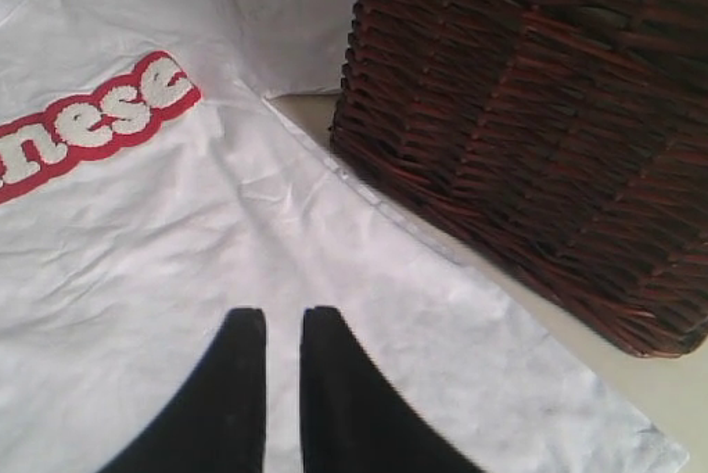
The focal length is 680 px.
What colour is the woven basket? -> The woven basket is dark reddish brown.
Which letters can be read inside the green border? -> The border is red, not green, and the letters that can be read inside it are "nese".
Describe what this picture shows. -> A white cloth with raised lettering lies spread out next to a dark wicker basket, with two dark gripper fingers in the foreground.
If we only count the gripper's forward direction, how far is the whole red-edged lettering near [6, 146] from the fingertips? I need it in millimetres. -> 381mm.
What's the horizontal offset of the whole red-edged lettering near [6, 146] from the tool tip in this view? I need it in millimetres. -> 198mm to the left.
